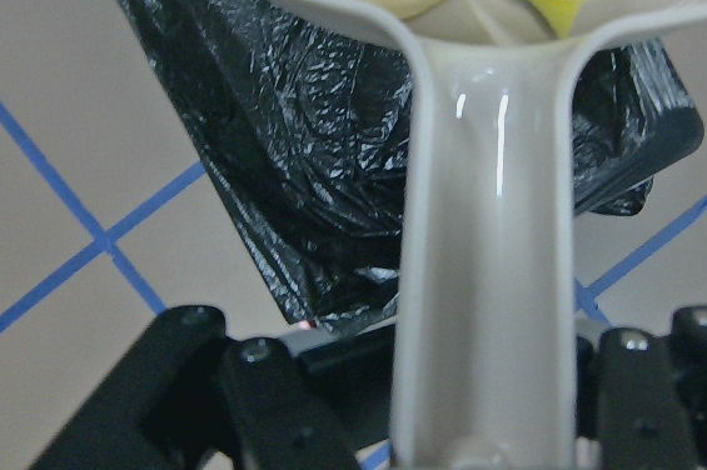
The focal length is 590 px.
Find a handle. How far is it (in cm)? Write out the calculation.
Position in the image: (484, 358)
Opposite edges: (403, 250), (571, 256)
Size in the image = √((571 − 403)² + (256 − 250)²) = 168 px
True size ≈ 3.3 cm
Depth = focal length × true size / size in the image = 590 × 3.3 / 168 = 11.6 cm
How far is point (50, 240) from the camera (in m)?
0.39
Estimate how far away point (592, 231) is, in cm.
40.7
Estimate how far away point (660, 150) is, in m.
0.21
